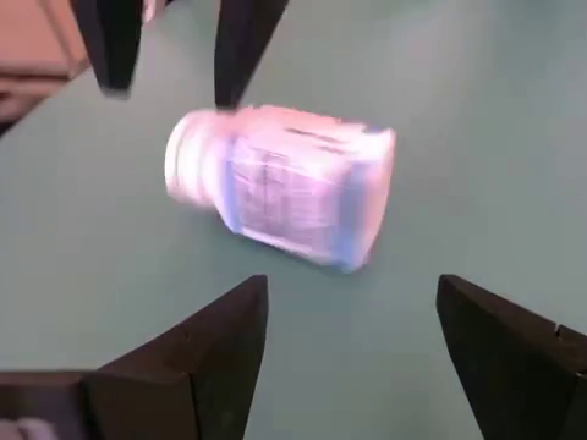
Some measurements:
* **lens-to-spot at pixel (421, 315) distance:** 14 centimetres
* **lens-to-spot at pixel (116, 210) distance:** 18 centimetres
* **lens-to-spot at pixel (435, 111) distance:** 22 centimetres
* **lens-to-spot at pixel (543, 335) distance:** 7 centimetres
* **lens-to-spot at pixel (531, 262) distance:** 15 centimetres
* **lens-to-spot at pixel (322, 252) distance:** 15 centimetres
